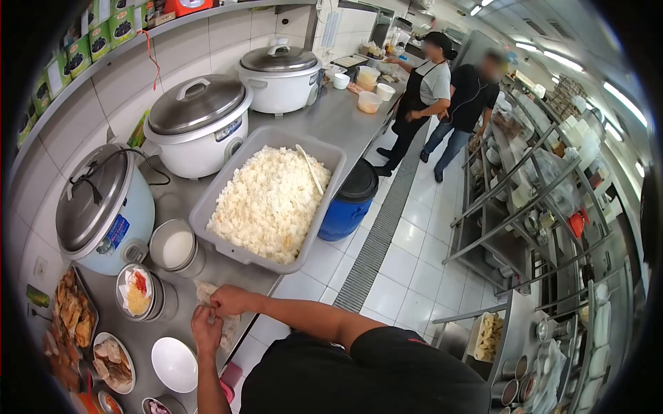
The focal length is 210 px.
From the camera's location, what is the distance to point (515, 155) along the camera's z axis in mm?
1802

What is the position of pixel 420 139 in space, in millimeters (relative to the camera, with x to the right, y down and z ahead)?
(1259, -1064, 2731)

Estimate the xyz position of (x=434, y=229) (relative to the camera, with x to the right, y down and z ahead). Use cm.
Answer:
(103.4, 16.2, 199.2)

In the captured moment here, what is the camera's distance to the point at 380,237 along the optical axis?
183.6cm

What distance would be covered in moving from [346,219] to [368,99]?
0.761 metres

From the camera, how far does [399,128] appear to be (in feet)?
5.949

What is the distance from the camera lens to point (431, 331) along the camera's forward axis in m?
1.468

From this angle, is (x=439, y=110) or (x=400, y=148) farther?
(x=400, y=148)

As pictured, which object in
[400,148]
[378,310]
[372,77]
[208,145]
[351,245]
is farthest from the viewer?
[400,148]

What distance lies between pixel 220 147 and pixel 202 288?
1.562ft

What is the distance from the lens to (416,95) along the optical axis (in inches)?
58.38

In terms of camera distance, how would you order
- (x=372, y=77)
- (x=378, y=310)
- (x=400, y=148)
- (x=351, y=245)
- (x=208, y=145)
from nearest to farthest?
(x=208, y=145) → (x=372, y=77) → (x=378, y=310) → (x=351, y=245) → (x=400, y=148)

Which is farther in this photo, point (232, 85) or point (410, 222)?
point (410, 222)

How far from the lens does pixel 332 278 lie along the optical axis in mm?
1539

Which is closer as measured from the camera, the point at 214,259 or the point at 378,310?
the point at 214,259

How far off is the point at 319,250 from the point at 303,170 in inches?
37.75

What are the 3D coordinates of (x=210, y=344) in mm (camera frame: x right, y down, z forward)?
(-287, 304, 367)

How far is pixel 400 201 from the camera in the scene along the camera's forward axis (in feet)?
6.825

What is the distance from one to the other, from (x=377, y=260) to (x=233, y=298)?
56.28 inches

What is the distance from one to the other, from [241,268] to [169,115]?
0.631 m

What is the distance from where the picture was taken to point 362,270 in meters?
1.655

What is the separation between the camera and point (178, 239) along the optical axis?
1.656ft

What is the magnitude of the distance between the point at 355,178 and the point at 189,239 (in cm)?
94.6
